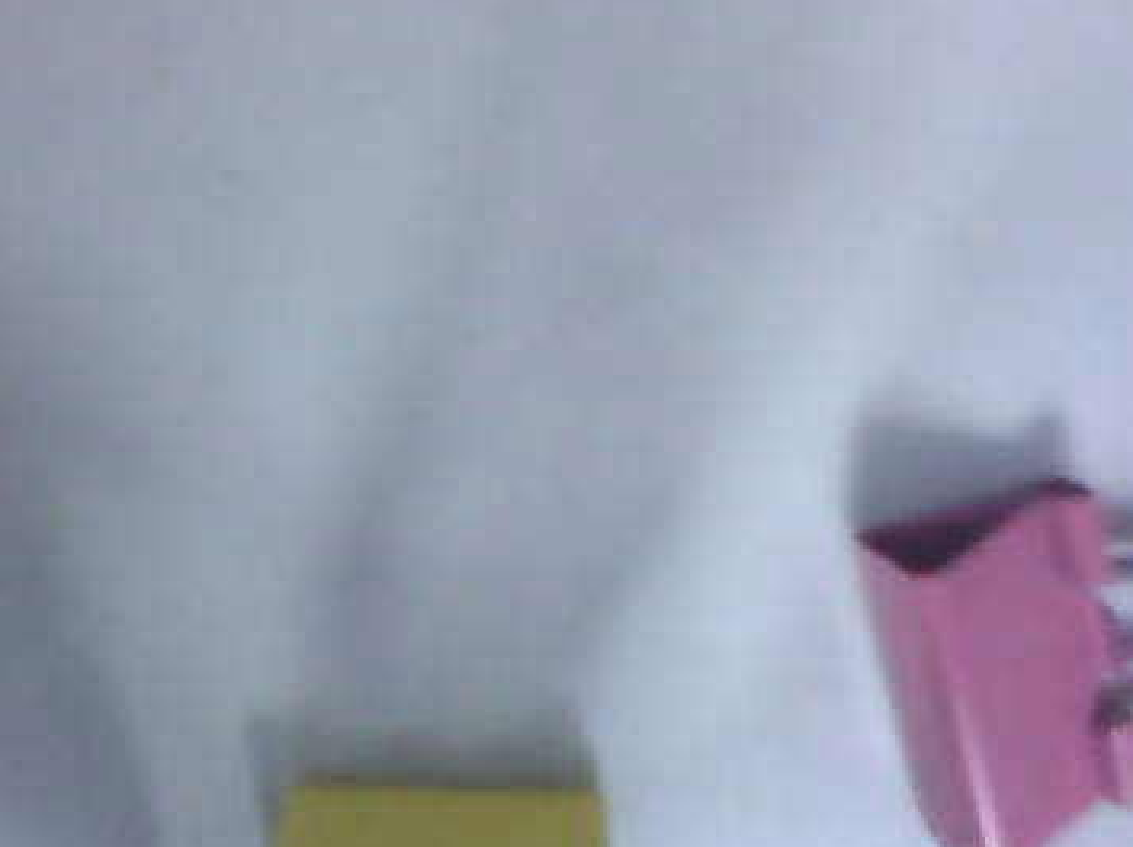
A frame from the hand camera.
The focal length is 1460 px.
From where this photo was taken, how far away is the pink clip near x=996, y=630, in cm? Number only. 11
